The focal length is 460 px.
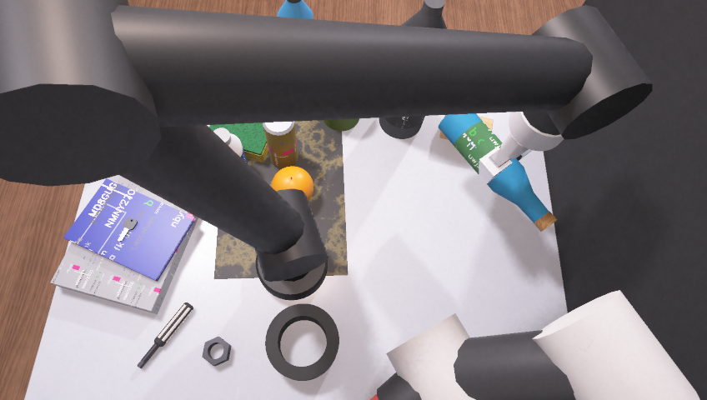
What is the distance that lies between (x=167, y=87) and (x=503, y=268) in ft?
2.318

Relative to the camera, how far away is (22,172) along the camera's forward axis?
252 mm

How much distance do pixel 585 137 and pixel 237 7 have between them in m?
1.782

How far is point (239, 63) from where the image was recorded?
27.5cm

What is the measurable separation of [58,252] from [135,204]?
1.070m

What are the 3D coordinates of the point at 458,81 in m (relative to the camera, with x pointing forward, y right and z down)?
(0.361, 0.082, -0.093)

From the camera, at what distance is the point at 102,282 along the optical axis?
74.6 centimetres

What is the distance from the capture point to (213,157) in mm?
369

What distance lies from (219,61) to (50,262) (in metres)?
1.674

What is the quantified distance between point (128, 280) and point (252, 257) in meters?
0.199

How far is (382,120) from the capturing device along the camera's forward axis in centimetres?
90.7

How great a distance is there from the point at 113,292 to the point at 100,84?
620mm

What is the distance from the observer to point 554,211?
87.6 cm

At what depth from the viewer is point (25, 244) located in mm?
1616

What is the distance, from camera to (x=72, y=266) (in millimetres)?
752

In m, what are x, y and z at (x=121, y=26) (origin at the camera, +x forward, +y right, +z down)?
(0.248, -0.125, -0.094)

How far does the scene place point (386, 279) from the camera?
80.8 centimetres

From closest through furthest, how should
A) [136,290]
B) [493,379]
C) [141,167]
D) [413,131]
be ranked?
[141,167] → [493,379] → [136,290] → [413,131]

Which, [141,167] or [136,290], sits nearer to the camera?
[141,167]

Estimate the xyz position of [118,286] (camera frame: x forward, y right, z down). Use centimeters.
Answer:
(74.5, -38.0, 14.0)

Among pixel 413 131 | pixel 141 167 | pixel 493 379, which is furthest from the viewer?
pixel 413 131

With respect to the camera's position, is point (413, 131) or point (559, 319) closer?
point (559, 319)
